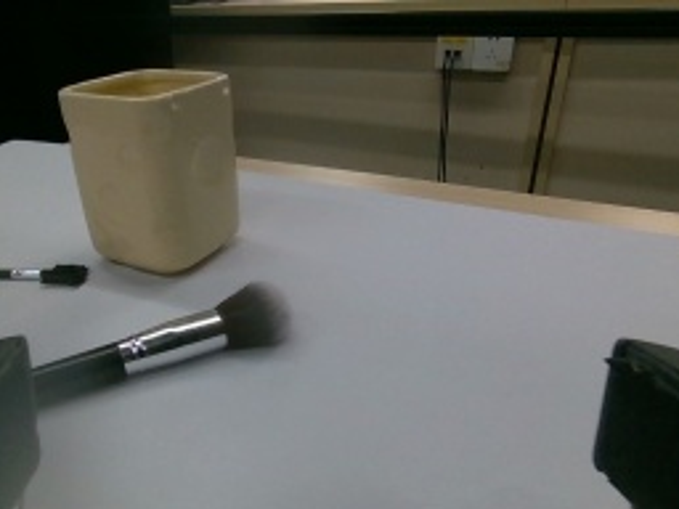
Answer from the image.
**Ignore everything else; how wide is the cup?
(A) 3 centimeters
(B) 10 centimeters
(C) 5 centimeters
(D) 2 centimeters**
(B) 10 centimeters

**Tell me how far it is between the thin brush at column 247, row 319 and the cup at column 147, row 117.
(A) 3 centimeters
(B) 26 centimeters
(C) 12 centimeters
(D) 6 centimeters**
(C) 12 centimeters

